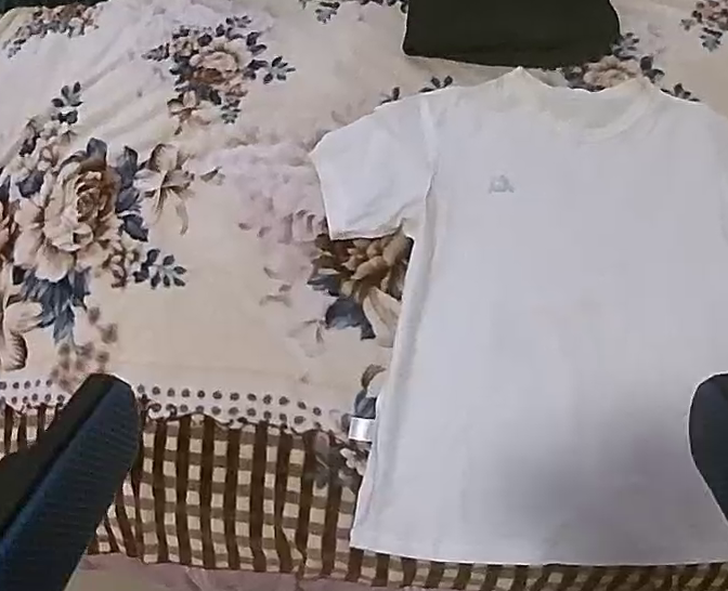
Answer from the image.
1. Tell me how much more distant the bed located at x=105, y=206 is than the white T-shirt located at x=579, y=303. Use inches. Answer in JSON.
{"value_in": 5.6}
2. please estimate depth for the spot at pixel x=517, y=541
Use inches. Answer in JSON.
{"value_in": 30.9}
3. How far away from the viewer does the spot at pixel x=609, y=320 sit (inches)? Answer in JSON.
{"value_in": 34.2}
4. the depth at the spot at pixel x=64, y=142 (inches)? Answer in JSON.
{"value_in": 42.7}
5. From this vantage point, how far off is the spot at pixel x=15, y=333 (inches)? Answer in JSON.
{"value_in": 37.7}
